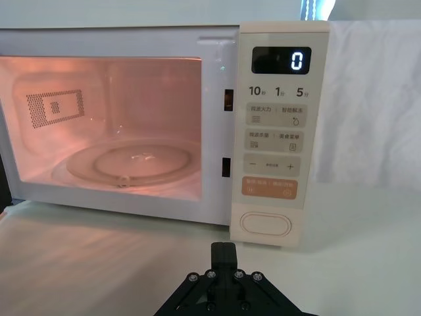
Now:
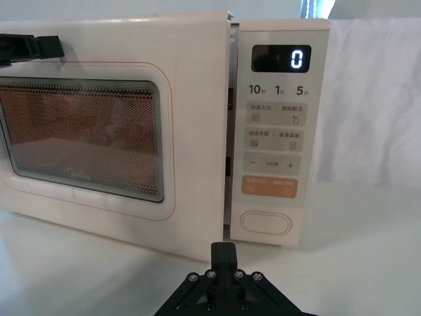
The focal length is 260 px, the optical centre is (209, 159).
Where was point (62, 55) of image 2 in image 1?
moved
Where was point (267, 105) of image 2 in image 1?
[267, 106]
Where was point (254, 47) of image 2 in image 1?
[254, 48]
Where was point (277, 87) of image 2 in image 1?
[277, 88]
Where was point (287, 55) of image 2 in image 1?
[287, 57]
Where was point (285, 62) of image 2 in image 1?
[285, 64]
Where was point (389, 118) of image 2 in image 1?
[389, 120]
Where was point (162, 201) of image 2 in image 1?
moved
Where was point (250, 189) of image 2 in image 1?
[250, 191]
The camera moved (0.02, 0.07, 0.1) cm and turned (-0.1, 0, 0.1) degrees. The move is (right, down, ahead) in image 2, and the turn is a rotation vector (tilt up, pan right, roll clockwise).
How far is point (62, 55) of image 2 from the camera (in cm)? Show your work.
Match in image 1: it moved, so can't triangulate
Depth by eye: about 21.8 cm
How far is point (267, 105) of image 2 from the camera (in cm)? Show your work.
Match in image 1: (267, 106)
Lens distortion: small
Without the rotation = (267, 106) rotated by (0.1, 0, -0.1) degrees = (267, 105)
Disparity in x = 267 - 267 = 0 px, too small to triangulate
Depth by eye: about 25.1 cm
